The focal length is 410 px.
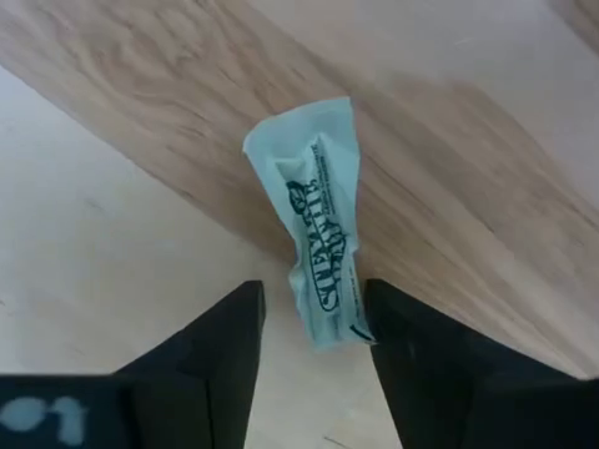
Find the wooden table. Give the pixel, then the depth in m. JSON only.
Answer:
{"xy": [61, 212], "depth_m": 0.096}

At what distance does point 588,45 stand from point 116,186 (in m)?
0.116

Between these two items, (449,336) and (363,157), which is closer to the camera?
(449,336)

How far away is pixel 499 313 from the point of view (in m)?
0.111

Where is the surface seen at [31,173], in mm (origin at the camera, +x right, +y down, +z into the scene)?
(-64, -12, 93)

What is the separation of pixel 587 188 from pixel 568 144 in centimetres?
1.3

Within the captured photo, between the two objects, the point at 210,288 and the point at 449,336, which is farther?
the point at 210,288

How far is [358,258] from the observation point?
0.343 ft

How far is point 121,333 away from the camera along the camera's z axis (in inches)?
4.08

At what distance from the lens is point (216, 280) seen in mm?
103

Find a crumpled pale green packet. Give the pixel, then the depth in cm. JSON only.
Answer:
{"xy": [322, 218], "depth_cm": 9.7}

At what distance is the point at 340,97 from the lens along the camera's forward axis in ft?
0.313

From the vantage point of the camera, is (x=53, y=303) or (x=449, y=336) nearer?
(x=449, y=336)

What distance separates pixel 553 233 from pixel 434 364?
0.200 ft

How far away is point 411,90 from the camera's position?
0.096m

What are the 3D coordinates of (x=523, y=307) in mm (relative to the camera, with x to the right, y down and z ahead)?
(60, 22, 111)

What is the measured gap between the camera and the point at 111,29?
0.289 feet

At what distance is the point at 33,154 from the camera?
0.303 feet

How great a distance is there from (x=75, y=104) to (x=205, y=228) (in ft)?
0.136
